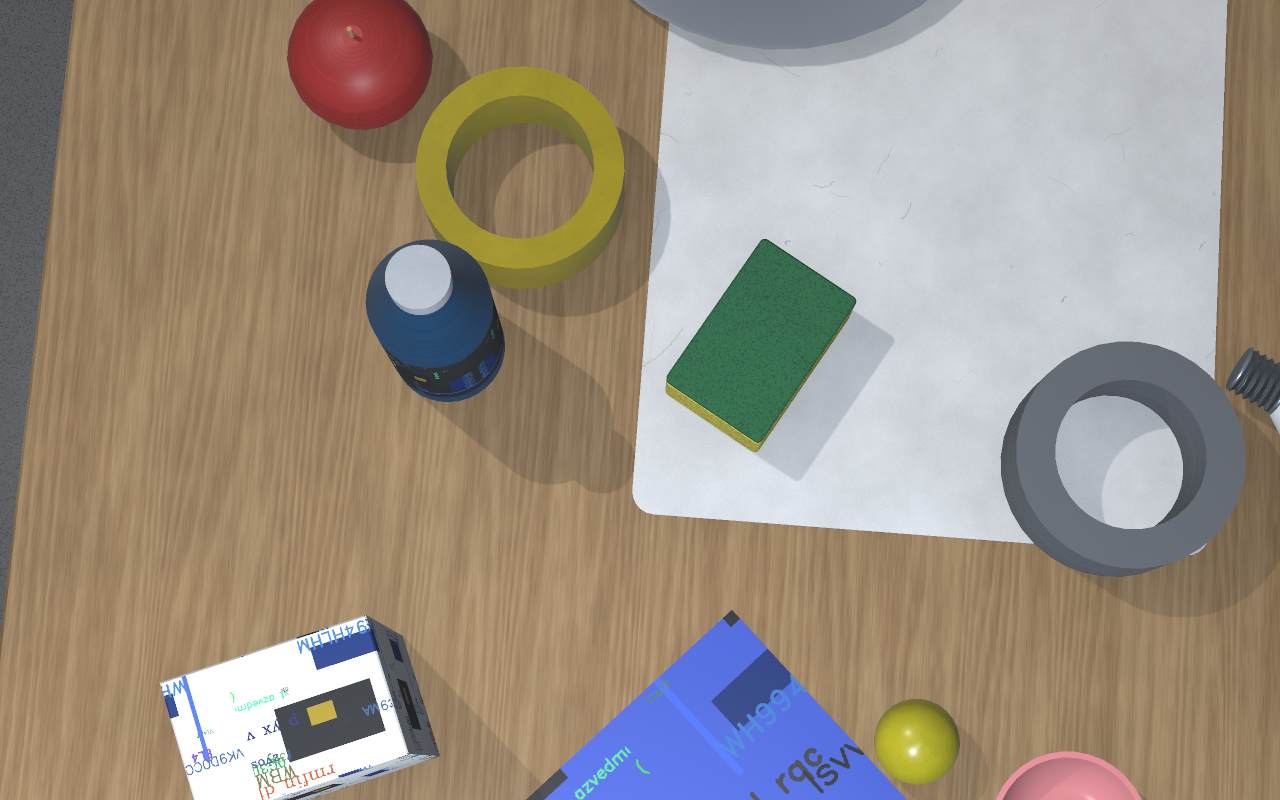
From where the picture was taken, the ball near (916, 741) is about 1.080 meters away.
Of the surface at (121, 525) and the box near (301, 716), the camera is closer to the box near (301, 716).
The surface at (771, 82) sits 1.180 meters from the camera.
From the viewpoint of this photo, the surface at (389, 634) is 1.059 meters away.
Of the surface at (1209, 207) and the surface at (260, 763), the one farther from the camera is the surface at (1209, 207).
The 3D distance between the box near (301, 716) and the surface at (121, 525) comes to 0.224 meters.
